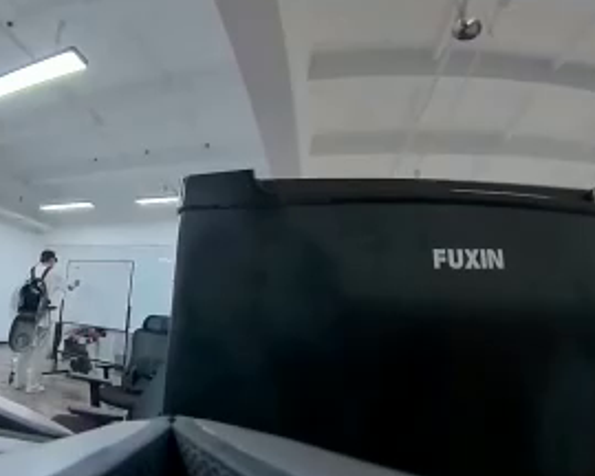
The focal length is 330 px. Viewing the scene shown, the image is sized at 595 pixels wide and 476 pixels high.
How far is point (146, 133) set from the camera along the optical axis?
14.334 ft

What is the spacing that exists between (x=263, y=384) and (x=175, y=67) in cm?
389.2

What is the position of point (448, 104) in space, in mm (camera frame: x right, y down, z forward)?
(1858, -1557, 4020)

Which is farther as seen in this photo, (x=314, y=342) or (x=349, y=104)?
(x=349, y=104)

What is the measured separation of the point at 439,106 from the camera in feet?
13.400

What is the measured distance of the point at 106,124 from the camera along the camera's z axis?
13.147 ft

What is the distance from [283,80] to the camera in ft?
4.939

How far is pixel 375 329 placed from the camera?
0.223 meters

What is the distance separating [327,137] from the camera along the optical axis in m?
4.886

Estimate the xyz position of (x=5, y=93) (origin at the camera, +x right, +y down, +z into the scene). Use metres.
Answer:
(-2.410, -1.368, 2.037)

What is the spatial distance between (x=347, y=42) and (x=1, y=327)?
6831mm

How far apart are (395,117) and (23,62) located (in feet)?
14.861

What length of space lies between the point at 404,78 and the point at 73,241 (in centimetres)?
576.4

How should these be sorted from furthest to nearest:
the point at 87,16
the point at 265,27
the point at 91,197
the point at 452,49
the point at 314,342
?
1. the point at 91,197
2. the point at 452,49
3. the point at 87,16
4. the point at 265,27
5. the point at 314,342

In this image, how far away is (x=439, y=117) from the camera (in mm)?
4285

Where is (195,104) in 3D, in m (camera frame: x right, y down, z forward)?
(-1.207, -1.721, 3.967)

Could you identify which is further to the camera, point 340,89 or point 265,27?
point 340,89

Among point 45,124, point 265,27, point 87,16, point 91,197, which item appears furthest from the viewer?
point 91,197

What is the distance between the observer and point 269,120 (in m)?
1.824

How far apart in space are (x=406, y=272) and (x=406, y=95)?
13.918ft

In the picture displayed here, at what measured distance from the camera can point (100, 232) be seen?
534.6 cm

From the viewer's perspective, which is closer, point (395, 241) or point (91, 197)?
point (395, 241)

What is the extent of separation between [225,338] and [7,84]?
3215 millimetres
